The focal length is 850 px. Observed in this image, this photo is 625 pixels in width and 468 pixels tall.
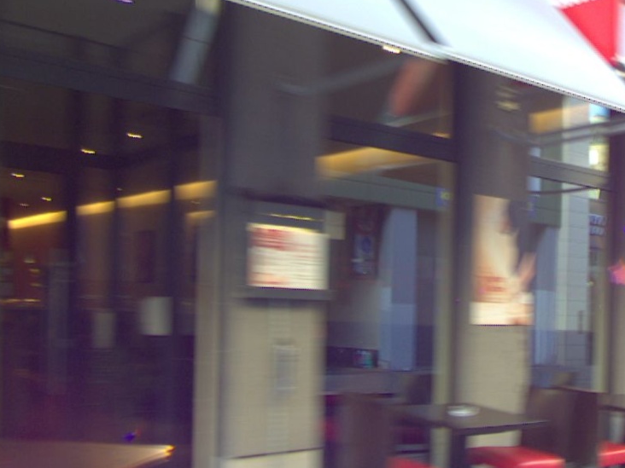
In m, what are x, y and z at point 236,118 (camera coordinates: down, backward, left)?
(-0.57, -4.56, 0.39)

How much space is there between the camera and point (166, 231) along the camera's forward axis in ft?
18.4

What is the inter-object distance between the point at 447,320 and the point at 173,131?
85.9 inches

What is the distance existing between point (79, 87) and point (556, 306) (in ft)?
16.1

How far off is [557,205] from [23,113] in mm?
5290

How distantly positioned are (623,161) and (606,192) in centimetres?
29

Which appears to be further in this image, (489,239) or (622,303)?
(622,303)

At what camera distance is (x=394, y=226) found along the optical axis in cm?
953

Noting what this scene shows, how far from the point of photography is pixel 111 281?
6.39m

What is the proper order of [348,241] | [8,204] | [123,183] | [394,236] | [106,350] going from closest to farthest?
[106,350] → [123,183] → [394,236] → [348,241] → [8,204]

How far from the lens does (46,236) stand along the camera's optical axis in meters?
18.8

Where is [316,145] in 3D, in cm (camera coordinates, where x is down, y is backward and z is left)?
(-47, -479, -3)

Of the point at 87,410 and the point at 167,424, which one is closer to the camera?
the point at 167,424

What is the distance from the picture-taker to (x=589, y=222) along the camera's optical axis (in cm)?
732

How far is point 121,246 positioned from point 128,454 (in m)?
1.53

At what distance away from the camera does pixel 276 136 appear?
4670mm

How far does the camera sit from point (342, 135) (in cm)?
498

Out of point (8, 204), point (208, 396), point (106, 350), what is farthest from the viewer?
point (8, 204)

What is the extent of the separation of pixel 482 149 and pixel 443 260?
0.76 meters

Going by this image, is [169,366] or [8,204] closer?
[169,366]

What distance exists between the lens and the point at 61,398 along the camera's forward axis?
6.14m

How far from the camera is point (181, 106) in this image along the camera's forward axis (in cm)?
449

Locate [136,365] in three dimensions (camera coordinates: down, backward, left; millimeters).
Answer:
(860, -5792, 1184)
